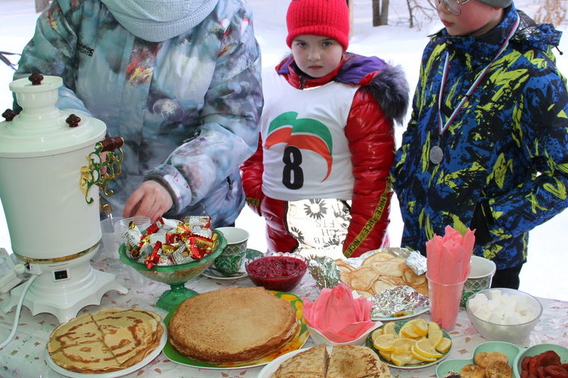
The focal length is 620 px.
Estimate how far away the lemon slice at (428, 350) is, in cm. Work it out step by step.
Opposite edges: (411, 354), (442, 354)
Real size ≈ 6.9 cm
Apparent size = 442 - 411 = 31 px
Depth = focal length × real size / apparent size = 620 × 6.9 / 31 = 138.0 cm
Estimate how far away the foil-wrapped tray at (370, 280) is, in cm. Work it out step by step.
Opposite edges: (310, 273), (425, 259)
Real size ≈ 30.3 cm
Apparent size = √((425 - 310)² + (273 - 259)²) = 116 px
Depth = focal length × real size / apparent size = 620 × 30.3 / 116 = 161.9 cm
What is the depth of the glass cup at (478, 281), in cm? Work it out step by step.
Opposite edges: (476, 256), (462, 308)
Real size ≈ 13.9 cm
Apparent size = √((476 - 462)² + (308 - 256)²) = 54 px
Depth = focal length × real size / apparent size = 620 × 13.9 / 54 = 159.6 cm
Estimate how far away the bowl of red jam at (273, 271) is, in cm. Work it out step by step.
Opposite edges: (245, 266), (305, 273)
Real size ≈ 16.9 cm
Apparent size = √((305 - 245)² + (273 - 266)²) = 60 px
Depth = focal length × real size / apparent size = 620 × 16.9 / 60 = 174.6 cm
